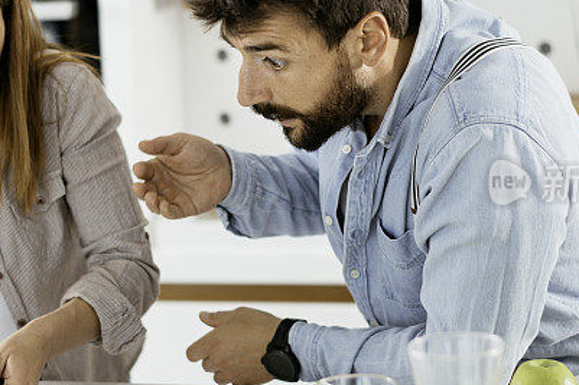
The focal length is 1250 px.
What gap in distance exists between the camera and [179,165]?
79.0 inches

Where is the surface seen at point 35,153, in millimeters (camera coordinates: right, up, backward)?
(-406, 62, -1983)

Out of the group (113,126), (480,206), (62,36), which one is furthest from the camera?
(62,36)

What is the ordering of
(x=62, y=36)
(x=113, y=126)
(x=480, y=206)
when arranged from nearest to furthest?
(x=480, y=206) < (x=113, y=126) < (x=62, y=36)

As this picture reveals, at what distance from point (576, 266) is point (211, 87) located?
1950mm

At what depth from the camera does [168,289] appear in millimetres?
3165

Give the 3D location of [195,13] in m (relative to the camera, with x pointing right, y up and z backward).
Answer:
(-0.13, 0.25, -1.75)

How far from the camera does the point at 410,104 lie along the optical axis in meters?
1.70

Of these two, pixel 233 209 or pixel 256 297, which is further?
pixel 256 297

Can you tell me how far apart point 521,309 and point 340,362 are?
255 mm

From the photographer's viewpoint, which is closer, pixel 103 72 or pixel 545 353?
pixel 545 353

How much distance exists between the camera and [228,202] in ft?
6.68

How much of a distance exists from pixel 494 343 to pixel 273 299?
6.36 ft

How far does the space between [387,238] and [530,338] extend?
0.81 ft

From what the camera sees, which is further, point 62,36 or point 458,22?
point 62,36

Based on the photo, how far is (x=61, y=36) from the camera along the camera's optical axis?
3.09 metres

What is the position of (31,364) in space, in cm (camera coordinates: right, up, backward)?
(-35, -23, -167)

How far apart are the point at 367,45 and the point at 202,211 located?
1.60ft

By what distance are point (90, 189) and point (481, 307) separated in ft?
2.44

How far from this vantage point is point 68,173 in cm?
200

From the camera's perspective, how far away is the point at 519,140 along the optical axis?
5.09 feet

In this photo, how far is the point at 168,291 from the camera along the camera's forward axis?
3167 millimetres

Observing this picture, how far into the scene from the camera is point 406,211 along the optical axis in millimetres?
1711
